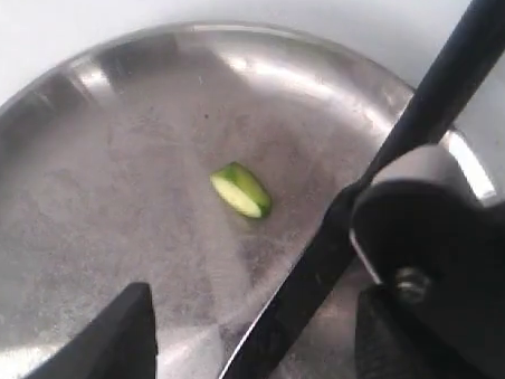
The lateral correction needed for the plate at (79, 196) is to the left.
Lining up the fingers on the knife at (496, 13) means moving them 9.0 cm right and 5.6 cm up.
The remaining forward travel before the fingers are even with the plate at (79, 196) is 11.8 cm.
